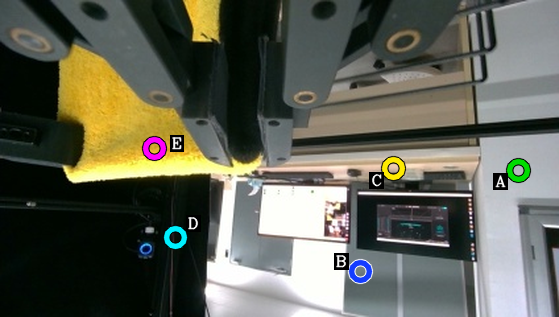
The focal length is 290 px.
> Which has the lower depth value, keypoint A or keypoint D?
keypoint A
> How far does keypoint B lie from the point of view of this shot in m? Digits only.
1.89
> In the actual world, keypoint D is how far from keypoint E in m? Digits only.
1.47
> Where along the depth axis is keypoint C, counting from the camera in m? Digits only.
1.42
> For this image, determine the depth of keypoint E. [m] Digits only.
0.13
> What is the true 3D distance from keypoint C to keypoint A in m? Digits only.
0.49
